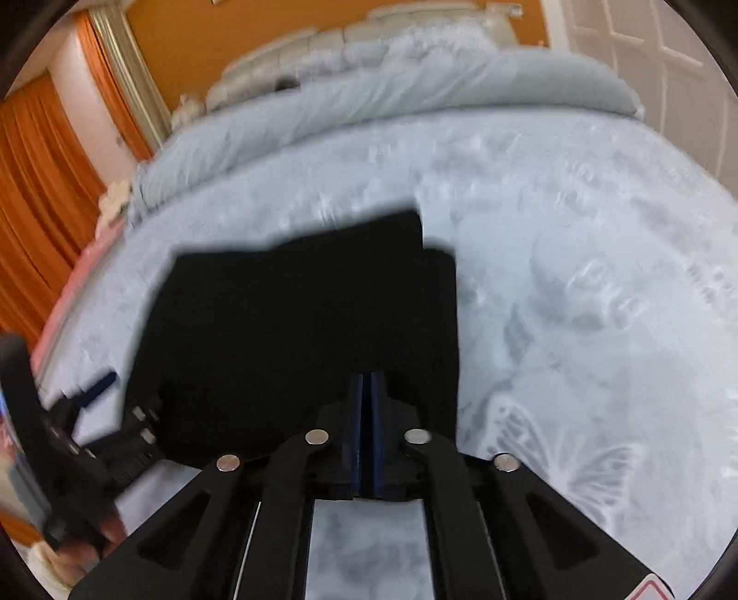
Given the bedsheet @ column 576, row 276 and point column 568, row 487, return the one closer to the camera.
point column 568, row 487
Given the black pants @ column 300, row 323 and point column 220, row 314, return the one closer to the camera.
black pants @ column 300, row 323
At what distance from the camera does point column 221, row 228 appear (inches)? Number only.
17
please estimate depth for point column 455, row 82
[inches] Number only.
19
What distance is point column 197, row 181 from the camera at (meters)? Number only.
0.73
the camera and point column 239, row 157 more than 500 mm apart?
Yes
